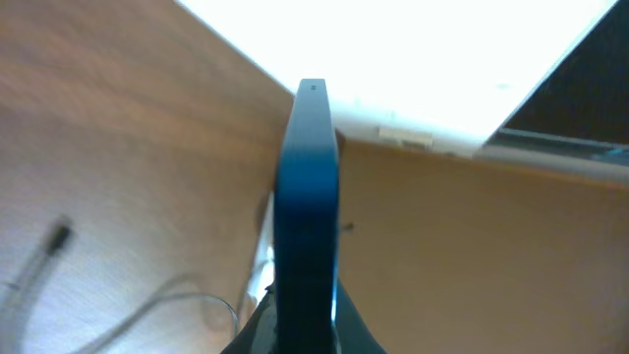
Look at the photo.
The point at (151, 49) is how far from the point at (421, 53)?
a) 72.8cm
b) 28.1cm
c) 45.3cm
b) 28.1cm
Depth comparison between the point at (263, 31) and the point at (120, 125): which is farther?
a) the point at (120, 125)
b) the point at (263, 31)
b) the point at (263, 31)
is the camera less than 2.6cm away from the point at (245, 337)
a) No
b) Yes
a) No
What is the distance between the camera and the point at (191, 232)?
a) 133.8cm
b) 75.7cm
c) 42.9cm
c) 42.9cm
